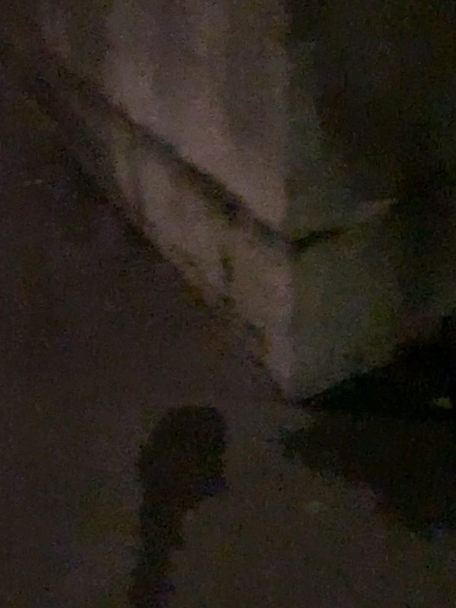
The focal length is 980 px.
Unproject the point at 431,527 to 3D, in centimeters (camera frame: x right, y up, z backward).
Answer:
(31, -34, -162)

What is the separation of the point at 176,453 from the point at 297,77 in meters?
0.68

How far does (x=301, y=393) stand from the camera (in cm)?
180

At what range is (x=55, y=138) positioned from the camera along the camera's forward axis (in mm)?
2530

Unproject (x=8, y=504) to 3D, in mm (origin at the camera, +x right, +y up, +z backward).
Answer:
(-363, -331, -1658)

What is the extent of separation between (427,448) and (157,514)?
47cm

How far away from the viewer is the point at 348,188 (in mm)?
1623

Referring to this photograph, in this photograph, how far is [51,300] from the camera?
6.77 feet

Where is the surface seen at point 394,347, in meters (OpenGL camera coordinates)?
(0.31, -0.08, -1.90)

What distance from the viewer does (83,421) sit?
5.91ft

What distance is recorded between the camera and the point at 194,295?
6.63 ft

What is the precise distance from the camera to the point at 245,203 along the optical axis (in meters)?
1.73

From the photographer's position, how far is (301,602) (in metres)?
1.51

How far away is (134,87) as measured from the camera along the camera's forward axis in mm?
1960
